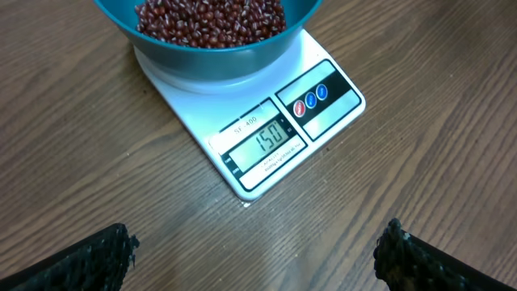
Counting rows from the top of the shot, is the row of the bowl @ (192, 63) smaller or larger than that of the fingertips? Smaller
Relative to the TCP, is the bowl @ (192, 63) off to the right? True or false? False
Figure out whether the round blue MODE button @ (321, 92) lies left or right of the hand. Right
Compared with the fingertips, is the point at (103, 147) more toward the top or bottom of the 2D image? Top
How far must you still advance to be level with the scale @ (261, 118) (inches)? 5.7 in
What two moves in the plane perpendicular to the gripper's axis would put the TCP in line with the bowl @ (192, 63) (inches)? 1.7 in to the left; 1.8 in up
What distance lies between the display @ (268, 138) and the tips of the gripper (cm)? 13.7 cm
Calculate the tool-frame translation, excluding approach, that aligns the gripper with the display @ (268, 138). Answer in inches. 0.3 in to the right; 0.8 in down
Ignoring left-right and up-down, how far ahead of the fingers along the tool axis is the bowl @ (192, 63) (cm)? 10.3 cm
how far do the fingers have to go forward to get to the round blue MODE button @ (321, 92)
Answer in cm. 17.1 cm
